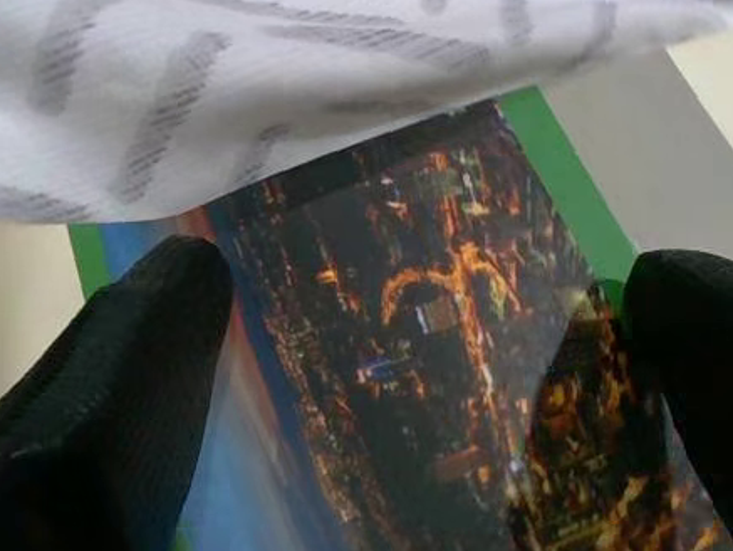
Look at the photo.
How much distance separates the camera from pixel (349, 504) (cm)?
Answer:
9.8
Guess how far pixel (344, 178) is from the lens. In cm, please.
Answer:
11.2
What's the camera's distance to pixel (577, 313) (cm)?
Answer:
10.4
